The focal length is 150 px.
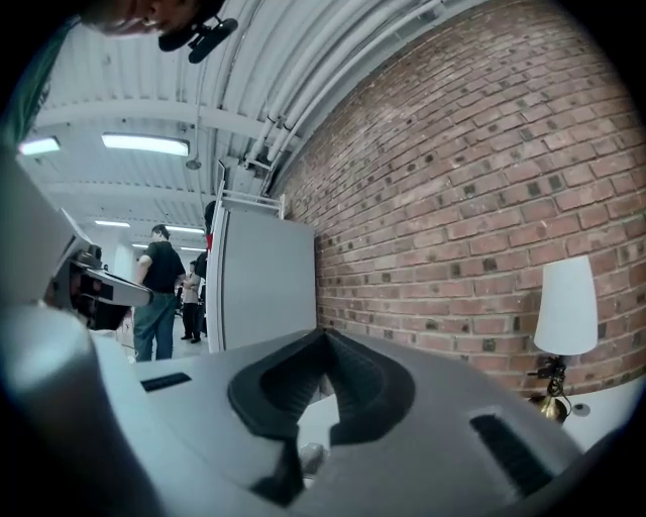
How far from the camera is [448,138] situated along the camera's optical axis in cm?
38.3

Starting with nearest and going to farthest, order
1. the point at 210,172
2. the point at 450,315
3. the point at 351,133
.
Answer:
1. the point at 450,315
2. the point at 351,133
3. the point at 210,172

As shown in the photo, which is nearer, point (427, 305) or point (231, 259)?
point (427, 305)

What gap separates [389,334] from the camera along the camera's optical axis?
55.5 centimetres

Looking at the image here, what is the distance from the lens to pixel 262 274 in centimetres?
71.1

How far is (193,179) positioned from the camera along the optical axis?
2.060 m

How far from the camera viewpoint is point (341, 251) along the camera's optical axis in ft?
2.713

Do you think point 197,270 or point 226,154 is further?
point 226,154

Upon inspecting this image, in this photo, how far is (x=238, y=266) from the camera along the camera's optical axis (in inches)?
25.47

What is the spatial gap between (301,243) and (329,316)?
46.2cm

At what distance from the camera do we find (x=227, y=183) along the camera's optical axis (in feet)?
6.600

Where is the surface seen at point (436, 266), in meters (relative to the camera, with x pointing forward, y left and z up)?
(0.442, -0.369, -0.035)

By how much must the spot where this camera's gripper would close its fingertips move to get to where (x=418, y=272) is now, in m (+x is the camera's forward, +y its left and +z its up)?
(0.385, -0.337, -0.005)

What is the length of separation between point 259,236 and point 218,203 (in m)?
0.746

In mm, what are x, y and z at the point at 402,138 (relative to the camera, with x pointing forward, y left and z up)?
(541, -343, 523)

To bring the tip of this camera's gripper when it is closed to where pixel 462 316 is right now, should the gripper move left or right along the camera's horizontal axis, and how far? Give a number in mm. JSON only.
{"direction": "right", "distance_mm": 427}

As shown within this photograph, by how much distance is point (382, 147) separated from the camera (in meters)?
0.631

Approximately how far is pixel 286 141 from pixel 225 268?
1.369 m

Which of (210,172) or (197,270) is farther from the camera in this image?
(210,172)

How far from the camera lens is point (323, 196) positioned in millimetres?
1016

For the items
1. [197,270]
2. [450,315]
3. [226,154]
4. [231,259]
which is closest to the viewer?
[450,315]

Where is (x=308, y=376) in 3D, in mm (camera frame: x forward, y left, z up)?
(68, 9, -63)

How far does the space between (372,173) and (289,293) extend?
2.448ft

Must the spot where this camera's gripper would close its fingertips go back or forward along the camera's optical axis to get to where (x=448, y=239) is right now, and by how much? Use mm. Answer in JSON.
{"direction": "forward", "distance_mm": 306}

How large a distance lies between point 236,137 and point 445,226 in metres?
2.405

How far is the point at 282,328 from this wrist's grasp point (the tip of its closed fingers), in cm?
72.2

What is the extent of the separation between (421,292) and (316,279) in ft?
2.190
